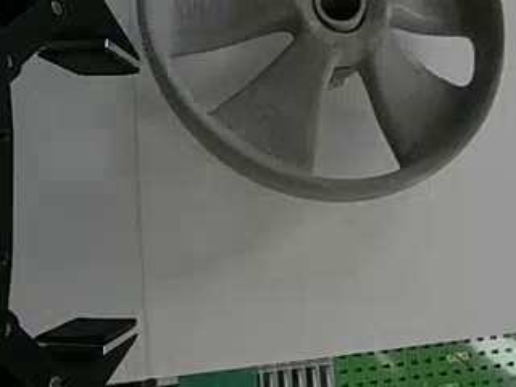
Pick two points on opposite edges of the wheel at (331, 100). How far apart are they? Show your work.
Physical size ≈ 24.3 cm
Edges: (168, 100), (492, 100)
Size in pixels = 492 - 168 = 324 px
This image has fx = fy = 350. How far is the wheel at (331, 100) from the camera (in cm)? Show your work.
Depth = focal length × physical size / size in pixels = 350 × 24.3 / 324 = 26.2 cm
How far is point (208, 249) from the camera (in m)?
0.348
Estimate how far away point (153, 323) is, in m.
0.339
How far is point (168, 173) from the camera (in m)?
0.352
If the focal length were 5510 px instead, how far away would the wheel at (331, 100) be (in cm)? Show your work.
Depth = focal length × physical size / size in pixels = 5510 × 24.3 / 324 = 413.2 cm
